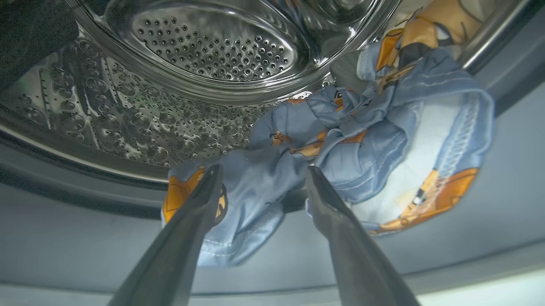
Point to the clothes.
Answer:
(374, 140)

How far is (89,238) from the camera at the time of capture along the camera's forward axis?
0.416 ft

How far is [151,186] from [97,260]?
0.061 meters

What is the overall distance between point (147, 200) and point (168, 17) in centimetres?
30.0

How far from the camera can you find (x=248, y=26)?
32.1cm

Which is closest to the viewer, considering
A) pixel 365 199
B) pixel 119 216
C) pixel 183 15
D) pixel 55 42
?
pixel 365 199

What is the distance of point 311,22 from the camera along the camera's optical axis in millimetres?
318

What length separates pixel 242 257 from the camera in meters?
0.134

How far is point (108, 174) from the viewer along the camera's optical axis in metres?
0.162

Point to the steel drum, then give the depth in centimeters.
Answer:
(212, 47), 34.1 centimeters

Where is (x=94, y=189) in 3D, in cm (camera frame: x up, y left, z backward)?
(-3.1, 13.1, -14.7)

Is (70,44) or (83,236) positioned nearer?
(83,236)

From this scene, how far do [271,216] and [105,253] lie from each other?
10.8 centimetres

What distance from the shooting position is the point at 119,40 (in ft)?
1.042

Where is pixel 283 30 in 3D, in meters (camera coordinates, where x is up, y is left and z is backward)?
(0.183, -0.017, -0.322)

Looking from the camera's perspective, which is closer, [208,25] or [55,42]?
[55,42]

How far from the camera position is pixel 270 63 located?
0.362m

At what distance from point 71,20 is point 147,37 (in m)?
0.098

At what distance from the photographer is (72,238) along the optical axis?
121mm

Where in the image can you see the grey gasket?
(502,178)
